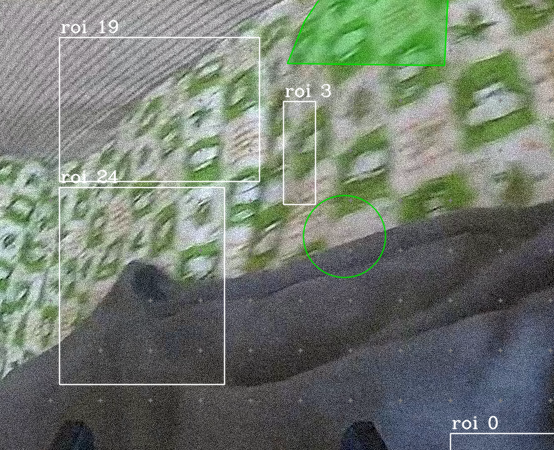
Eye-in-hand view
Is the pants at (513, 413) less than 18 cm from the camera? Yes
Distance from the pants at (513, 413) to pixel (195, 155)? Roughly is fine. 33 cm
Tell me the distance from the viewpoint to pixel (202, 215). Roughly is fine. 37 cm
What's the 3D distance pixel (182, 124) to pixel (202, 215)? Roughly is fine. 10 cm
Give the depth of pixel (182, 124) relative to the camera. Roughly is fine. 43 cm
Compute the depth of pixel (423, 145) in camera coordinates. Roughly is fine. 23 cm
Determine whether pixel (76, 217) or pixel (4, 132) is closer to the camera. Pixel (76, 217)
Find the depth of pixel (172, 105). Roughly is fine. 45 cm
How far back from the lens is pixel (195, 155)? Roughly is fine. 40 cm
